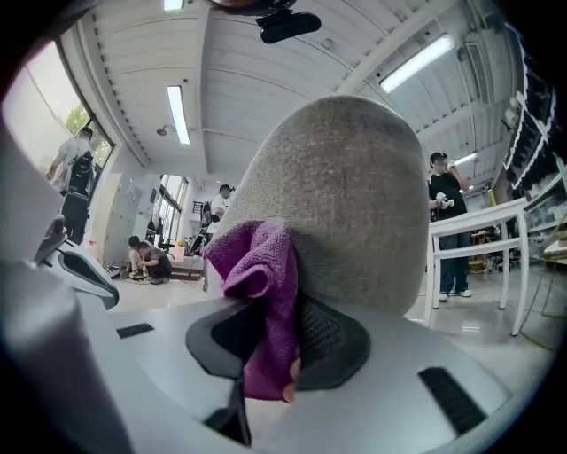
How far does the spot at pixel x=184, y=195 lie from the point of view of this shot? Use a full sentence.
The z-distance from the camera to the spot at pixel x=184, y=195 is 587.9 centimeters.
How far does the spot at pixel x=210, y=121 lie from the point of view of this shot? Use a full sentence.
The z-distance from the camera to the spot at pixel x=210, y=121 is 203.8 centimeters.
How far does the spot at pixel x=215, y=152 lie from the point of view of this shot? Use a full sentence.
The z-distance from the camera to the spot at pixel x=215, y=152 is 292.3 centimeters.
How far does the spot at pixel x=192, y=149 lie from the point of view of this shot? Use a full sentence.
The z-distance from the camera to the spot at pixel x=192, y=149 is 268.1 centimeters.
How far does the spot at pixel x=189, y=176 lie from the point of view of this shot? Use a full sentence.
The z-distance from the camera to the spot at pixel x=189, y=176 is 330.9 centimeters.
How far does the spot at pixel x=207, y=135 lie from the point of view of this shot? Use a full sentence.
The z-distance from the camera to the spot at pixel x=207, y=135 is 235.7 centimeters.
